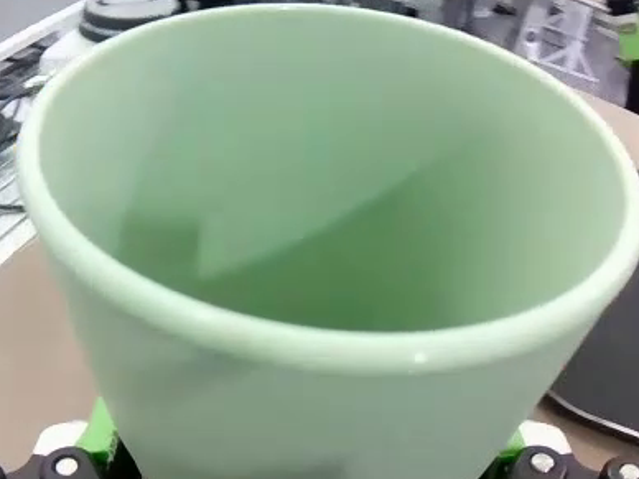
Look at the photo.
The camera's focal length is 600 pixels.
- Locate a green tumbler with one point.
= (328, 264)
- Please tell me the depth of the surface at (338, 463) as seen from the camera. (Unit: centimetres)
= 6.5
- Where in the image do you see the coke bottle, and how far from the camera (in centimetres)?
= not in the image
